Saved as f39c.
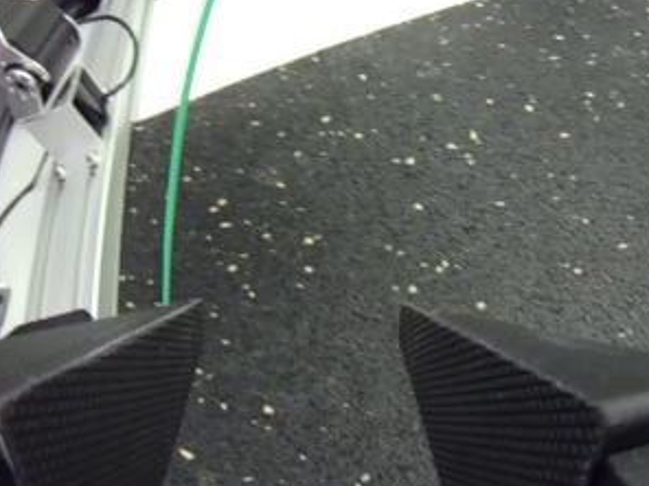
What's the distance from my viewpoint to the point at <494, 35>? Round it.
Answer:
39 cm.
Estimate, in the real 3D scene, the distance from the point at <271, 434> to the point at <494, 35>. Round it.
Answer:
36 cm.
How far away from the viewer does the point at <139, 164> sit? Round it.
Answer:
43 cm.
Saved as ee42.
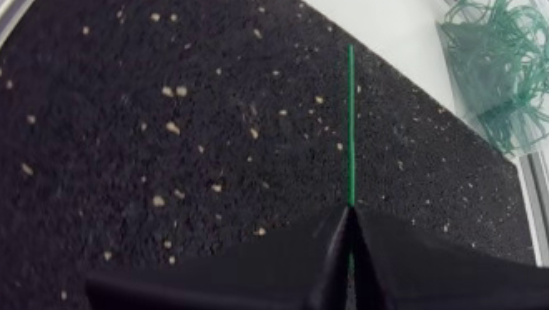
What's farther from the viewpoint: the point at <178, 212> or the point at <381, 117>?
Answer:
The point at <381, 117>.
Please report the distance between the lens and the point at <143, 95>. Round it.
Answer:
18 cm.
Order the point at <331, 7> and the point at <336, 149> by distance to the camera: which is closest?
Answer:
The point at <336, 149>.
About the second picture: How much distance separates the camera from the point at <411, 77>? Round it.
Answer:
40 cm.
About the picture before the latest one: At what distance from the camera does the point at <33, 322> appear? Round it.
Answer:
33 cm.
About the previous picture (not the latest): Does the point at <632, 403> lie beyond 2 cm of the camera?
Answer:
Yes.
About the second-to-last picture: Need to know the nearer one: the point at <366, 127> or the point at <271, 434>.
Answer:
The point at <271, 434>.
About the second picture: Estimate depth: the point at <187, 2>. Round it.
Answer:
22 cm.
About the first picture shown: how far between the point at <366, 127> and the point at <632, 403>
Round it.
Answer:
35 cm.
